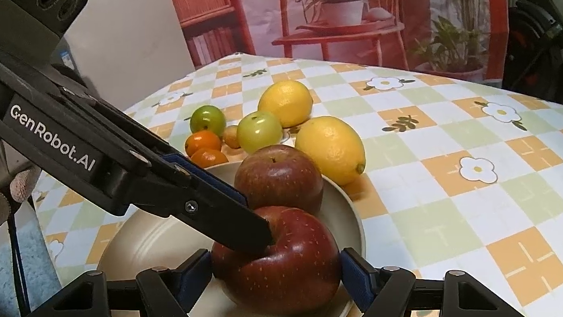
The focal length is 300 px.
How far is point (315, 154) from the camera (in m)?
0.233
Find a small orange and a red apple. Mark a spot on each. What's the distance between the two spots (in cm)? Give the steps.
Small orange: pixel (208, 139), depth ≈ 31.0 cm
Red apple: pixel (295, 277), depth ≈ 12.2 cm
Difference across the image ≈ 11.8 cm
Depth difference = 31.0 - 12.2 = 18.8 cm
Total distance = √(difference across the image² + depth difference²) = √(11.8² + 18.8²) = 22.2 cm
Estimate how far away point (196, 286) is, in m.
0.112
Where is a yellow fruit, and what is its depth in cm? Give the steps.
Position in the image: (333, 145)
Edges: (307, 121), (360, 174)
Apparent size = √((360 - 307)² + (174 - 121)²) = 75 px
Actual size ≈ 6.2 cm
Depth = focal length · actual size / apparent size = 300 · 6.2 / 75 = 24.8 cm
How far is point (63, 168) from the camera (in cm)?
7.3
